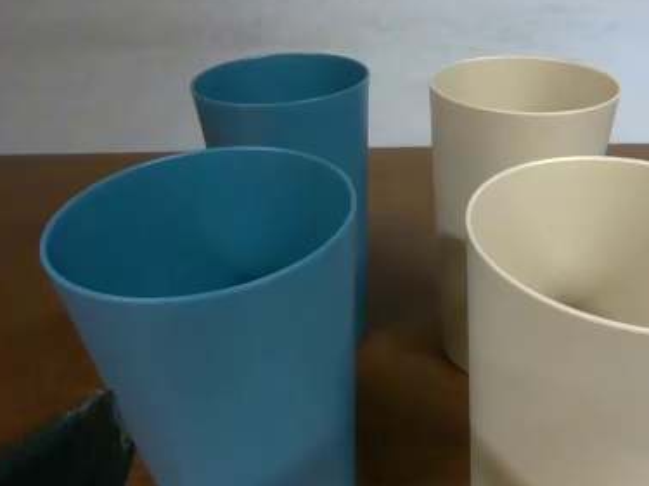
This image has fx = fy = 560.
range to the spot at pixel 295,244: 21 cm
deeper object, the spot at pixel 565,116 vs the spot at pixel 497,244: The spot at pixel 565,116
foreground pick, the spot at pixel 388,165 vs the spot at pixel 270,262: The spot at pixel 270,262
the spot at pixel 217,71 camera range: 30 cm
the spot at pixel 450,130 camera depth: 25 cm
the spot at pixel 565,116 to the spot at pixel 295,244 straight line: 12 cm
